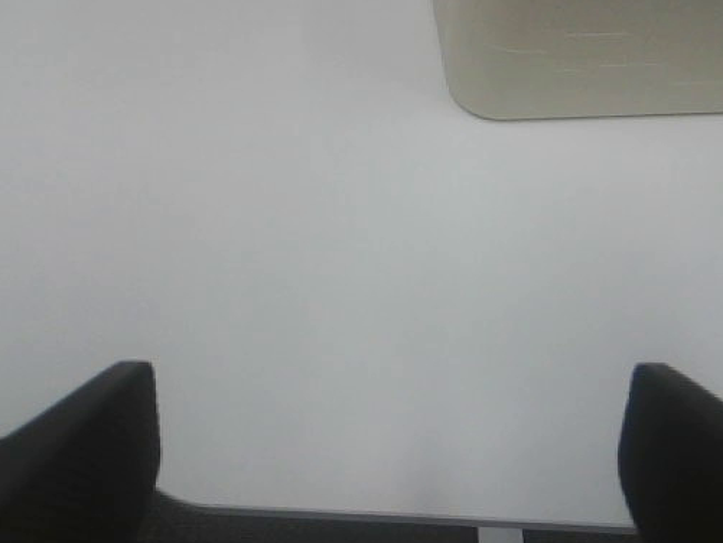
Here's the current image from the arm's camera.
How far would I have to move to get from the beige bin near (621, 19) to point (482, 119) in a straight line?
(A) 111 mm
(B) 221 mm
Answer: A
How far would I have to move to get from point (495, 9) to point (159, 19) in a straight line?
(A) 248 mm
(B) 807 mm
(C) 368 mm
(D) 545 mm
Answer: A
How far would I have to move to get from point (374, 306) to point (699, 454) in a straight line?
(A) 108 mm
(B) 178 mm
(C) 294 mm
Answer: C
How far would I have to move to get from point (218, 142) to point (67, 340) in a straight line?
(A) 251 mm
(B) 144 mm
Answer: B
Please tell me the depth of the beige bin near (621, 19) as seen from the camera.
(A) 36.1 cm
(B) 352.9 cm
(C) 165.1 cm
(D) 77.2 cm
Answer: A
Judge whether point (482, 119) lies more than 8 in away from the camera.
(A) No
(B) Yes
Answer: B
